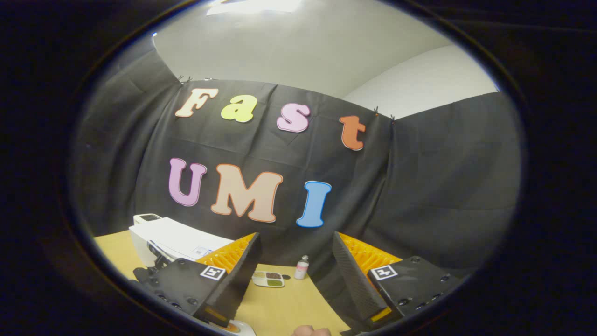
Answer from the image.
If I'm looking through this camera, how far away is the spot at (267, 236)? approx. 0.775 meters
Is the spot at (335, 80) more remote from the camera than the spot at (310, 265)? yes
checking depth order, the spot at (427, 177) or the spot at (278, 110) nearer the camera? the spot at (427, 177)
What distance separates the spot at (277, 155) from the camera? approx. 0.835 meters
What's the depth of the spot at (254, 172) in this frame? approx. 0.799 meters
